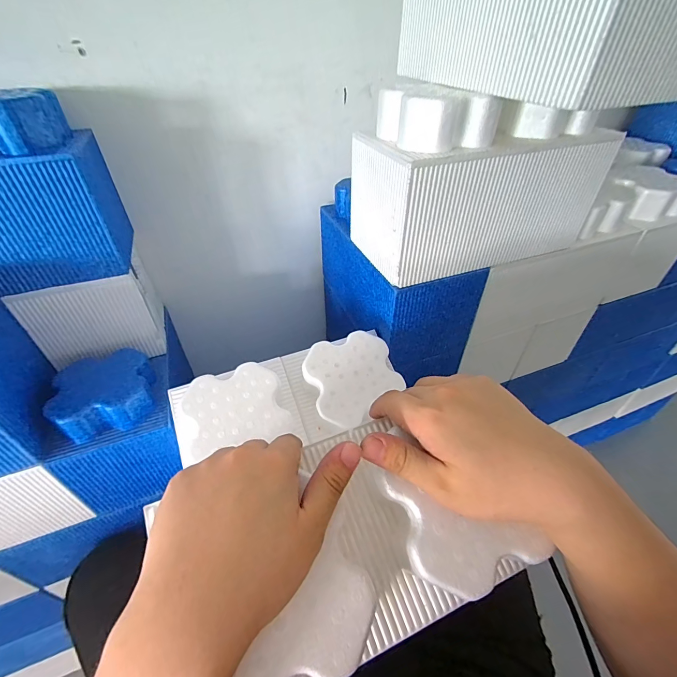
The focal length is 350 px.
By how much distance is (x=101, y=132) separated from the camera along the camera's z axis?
1.610 feet

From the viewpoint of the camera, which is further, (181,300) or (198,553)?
(181,300)

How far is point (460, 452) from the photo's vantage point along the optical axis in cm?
21.9

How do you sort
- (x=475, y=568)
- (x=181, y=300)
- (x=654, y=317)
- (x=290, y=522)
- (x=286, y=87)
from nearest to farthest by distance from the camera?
(x=290, y=522) < (x=475, y=568) < (x=286, y=87) < (x=181, y=300) < (x=654, y=317)

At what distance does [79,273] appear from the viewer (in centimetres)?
45.7

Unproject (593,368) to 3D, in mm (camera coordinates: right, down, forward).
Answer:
(671, 80, 914)

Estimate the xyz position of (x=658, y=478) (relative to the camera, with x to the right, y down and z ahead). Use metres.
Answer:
(1.256, 0.550, 1.367)

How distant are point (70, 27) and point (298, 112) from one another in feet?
0.976

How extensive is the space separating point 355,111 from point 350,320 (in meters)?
0.359

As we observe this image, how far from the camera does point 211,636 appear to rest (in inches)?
6.11

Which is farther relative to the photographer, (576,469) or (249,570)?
(576,469)

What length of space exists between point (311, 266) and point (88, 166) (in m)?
0.405

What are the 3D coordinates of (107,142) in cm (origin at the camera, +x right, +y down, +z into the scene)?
(-33.2, -28.2, 50.1)

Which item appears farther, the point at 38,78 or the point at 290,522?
the point at 38,78

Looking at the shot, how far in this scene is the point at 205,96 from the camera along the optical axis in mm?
508

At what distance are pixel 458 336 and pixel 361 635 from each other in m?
0.446

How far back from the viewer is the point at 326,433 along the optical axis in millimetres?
457

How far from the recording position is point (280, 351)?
83.0cm

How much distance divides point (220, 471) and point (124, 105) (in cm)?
53.8

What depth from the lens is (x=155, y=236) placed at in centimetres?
60.8

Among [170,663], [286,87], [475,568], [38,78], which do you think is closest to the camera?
[170,663]

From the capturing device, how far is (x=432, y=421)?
0.232 meters

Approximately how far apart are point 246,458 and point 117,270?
1.286 ft
